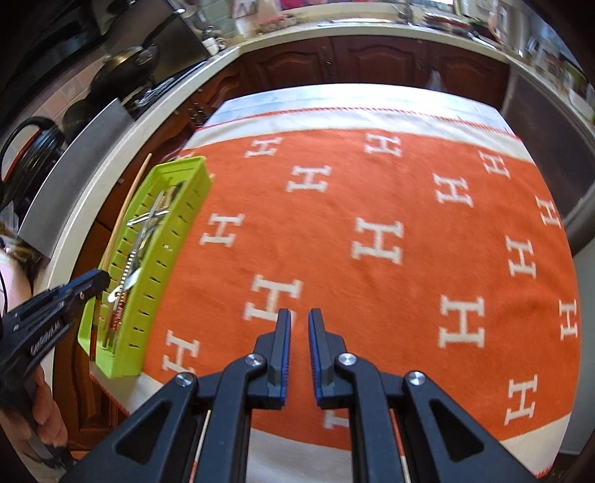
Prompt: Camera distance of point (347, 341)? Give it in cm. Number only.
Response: 17.0

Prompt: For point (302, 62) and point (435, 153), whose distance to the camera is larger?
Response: point (302, 62)

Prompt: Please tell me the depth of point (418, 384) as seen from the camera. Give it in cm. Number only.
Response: 6.1

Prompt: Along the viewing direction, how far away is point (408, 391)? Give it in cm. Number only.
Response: 6.0

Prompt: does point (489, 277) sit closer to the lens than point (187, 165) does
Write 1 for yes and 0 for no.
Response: 1

